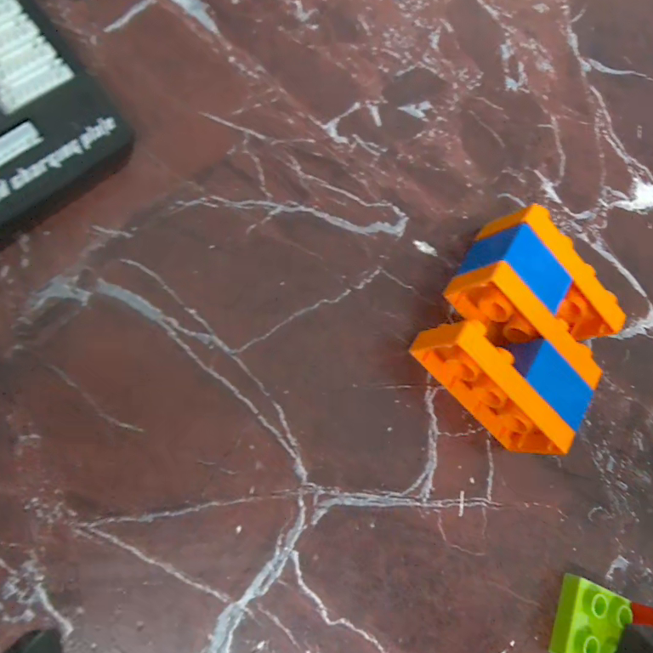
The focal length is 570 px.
Prompt: Would pulling the orange-and-blue lego assembly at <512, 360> to the left bring it closer to the centre of the photo?
Response: yes

Prompt: Rotating the picture 90 degrees counterclockwise, which would sit farther right, the orange-and-blue lego assembly or the small lime-green brick at <591, 616>?
Response: the small lime-green brick

